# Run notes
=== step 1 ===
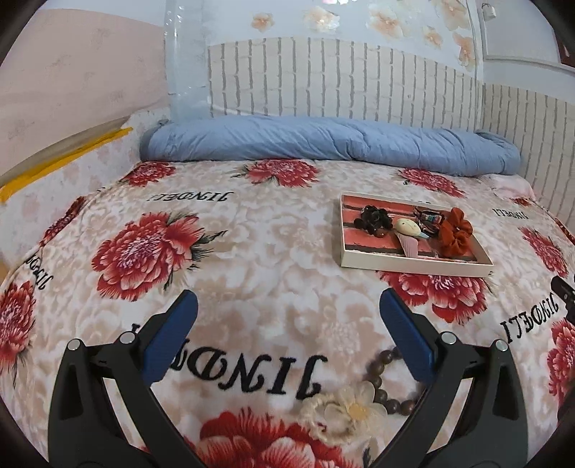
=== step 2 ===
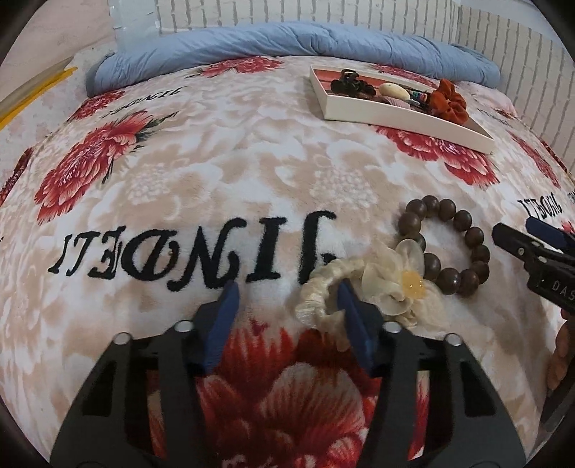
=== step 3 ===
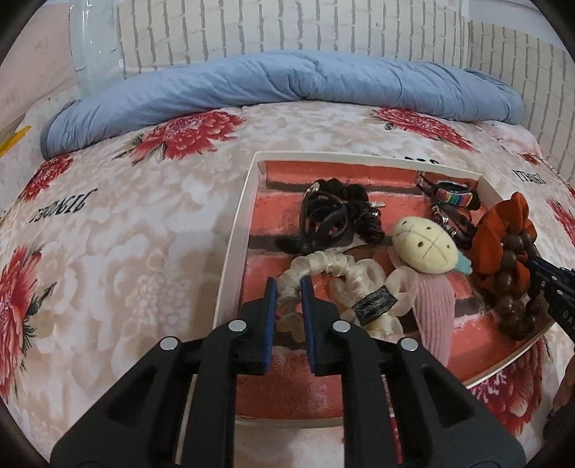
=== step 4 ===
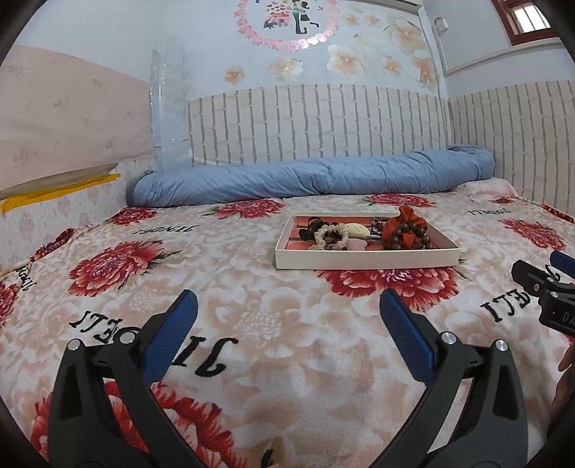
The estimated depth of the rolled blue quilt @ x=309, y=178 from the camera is 0.909 m.
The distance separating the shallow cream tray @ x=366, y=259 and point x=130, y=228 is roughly 0.777 m.
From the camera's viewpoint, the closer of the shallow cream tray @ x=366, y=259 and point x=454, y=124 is the shallow cream tray @ x=366, y=259.
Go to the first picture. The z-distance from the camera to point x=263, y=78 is 1.030 m.
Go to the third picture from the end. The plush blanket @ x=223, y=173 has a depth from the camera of 0.191 m.
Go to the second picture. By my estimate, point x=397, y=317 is 0.099 m from the camera.
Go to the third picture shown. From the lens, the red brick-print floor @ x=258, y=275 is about 0.161 m away.
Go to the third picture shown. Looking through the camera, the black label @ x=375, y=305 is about 0.111 m away.
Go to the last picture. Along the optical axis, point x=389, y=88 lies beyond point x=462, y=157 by 0.290 m.
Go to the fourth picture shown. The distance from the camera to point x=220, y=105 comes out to 1.187 m.
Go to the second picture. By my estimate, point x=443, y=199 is 0.184 m from the camera.
